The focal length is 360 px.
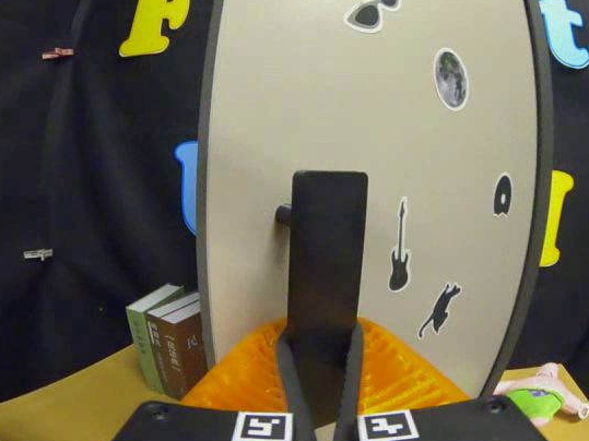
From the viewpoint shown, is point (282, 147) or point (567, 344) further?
point (567, 344)

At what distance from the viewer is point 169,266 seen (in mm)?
722

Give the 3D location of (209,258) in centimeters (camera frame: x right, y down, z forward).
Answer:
(-3.1, 1.7, 12.6)

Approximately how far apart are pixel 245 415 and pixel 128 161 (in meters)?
0.710

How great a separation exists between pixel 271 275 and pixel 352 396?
0.067m

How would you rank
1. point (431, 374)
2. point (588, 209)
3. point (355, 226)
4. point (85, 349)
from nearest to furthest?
1. point (431, 374)
2. point (355, 226)
3. point (588, 209)
4. point (85, 349)

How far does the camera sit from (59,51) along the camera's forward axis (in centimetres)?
58.3

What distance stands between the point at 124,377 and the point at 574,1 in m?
1.279

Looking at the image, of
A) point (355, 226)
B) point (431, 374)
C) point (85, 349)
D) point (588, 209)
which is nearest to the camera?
point (431, 374)

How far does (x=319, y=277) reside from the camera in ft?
0.392

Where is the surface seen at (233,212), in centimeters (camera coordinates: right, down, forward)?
(-2.3, -0.3, 12.8)

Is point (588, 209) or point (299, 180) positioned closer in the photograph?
point (299, 180)

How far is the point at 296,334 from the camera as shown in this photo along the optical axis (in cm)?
12.1

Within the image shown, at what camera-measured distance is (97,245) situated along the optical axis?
68.6 centimetres

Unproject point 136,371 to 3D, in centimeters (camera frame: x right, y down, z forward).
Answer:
(-25.5, 28.9, 47.8)

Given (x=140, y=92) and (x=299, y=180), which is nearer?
(x=299, y=180)

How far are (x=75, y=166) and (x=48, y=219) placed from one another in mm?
156

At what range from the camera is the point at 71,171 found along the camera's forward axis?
64.8cm

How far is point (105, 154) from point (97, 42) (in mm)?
300

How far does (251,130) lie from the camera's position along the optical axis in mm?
125

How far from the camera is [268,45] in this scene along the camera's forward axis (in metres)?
0.119

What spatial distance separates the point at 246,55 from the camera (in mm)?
116

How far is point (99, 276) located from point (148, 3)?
0.710 m
